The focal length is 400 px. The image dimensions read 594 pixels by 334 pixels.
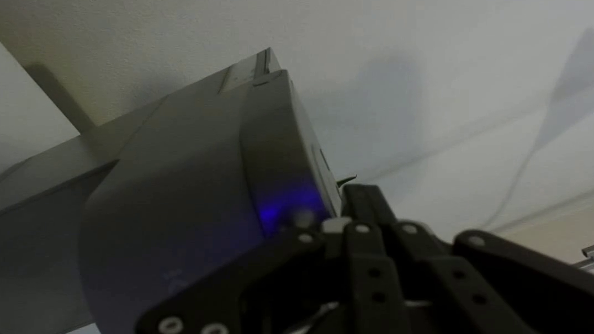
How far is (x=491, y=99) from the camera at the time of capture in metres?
0.79

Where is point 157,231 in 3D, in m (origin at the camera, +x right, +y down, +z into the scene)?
(-0.058, 0.027, 0.168)

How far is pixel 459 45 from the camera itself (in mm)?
730

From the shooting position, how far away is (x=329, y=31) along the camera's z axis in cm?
69.4

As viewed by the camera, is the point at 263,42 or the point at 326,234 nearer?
the point at 326,234

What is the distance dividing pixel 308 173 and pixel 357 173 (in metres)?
0.70

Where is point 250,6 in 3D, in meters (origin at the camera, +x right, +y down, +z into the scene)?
(-0.076, -0.264, 0.664)

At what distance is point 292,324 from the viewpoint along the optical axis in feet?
0.39

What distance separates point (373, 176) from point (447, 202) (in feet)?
0.65

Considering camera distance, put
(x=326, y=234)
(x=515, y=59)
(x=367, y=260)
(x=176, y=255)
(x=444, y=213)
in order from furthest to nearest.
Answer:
(x=444, y=213), (x=515, y=59), (x=176, y=255), (x=326, y=234), (x=367, y=260)

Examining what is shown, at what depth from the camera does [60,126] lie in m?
0.51

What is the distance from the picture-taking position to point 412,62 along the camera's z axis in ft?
2.42

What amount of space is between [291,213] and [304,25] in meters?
0.58

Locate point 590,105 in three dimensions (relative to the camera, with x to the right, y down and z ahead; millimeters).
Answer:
(594, -124, 825)

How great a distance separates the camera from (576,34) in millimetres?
742

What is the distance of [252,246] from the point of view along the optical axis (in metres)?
0.16

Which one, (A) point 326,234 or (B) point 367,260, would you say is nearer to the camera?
(B) point 367,260

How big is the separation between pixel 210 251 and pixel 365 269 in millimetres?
82

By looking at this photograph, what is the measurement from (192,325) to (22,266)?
252mm

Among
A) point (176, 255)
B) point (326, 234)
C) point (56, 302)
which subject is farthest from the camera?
point (56, 302)

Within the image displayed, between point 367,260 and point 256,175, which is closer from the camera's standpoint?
point 367,260

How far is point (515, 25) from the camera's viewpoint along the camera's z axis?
0.72m

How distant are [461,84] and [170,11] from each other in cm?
53.9
